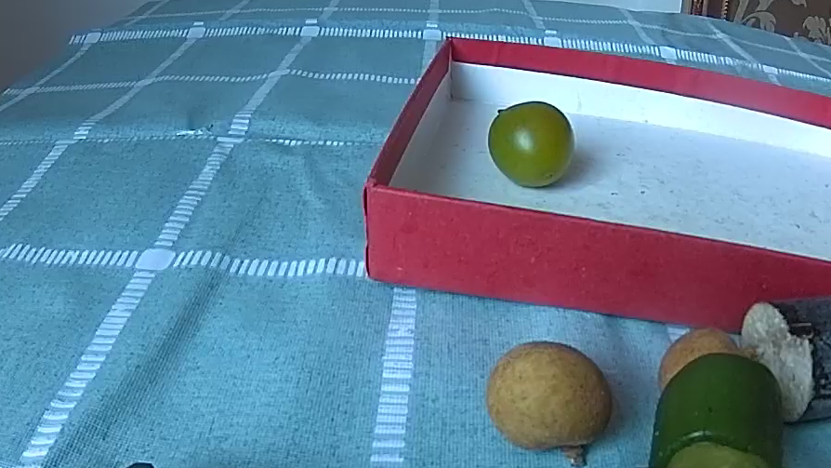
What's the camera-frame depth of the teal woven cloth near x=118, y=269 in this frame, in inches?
9.2 inches
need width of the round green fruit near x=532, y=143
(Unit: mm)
34 millimetres
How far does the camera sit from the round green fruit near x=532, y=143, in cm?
26.0 centimetres
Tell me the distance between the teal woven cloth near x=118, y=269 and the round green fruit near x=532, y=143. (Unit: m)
0.161 metres
